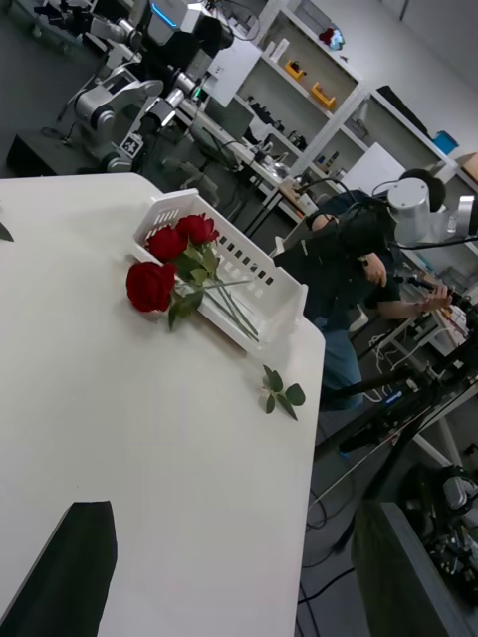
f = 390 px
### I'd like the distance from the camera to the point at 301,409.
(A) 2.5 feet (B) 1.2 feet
A

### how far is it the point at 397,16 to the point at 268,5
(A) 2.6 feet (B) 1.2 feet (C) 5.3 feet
C

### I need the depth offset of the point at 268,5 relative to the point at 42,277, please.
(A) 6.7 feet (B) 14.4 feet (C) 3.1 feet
B

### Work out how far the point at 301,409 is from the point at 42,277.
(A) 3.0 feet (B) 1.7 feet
B

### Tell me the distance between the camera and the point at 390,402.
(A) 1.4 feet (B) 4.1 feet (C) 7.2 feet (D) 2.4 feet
B

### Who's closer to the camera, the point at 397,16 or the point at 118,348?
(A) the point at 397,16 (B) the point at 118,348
B

